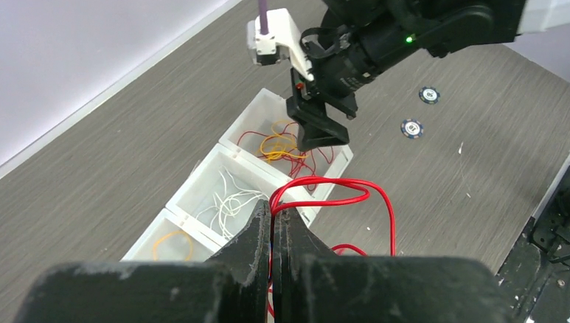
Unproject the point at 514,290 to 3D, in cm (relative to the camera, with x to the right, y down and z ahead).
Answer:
(34.8, 19.7, 47.8)

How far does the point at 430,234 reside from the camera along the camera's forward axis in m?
0.51

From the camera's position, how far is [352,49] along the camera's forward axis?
0.33 metres

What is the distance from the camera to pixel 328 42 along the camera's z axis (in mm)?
352

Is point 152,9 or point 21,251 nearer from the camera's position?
point 21,251

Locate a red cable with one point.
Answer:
(354, 186)

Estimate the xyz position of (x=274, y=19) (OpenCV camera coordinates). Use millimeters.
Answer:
(-10, -139, 314)

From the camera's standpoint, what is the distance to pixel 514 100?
0.62 meters

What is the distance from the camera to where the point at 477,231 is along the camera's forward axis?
514 mm

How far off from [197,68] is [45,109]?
0.28 m

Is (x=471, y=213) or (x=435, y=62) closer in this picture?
(x=471, y=213)

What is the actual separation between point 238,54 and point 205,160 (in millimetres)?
284

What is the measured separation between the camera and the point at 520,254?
500 millimetres

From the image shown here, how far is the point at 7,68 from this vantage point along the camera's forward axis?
46.9 centimetres

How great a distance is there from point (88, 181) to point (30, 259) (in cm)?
14.1

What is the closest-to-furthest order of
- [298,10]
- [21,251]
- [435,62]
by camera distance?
[21,251]
[435,62]
[298,10]

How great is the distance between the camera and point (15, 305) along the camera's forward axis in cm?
45.2

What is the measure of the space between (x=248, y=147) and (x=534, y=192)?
501mm
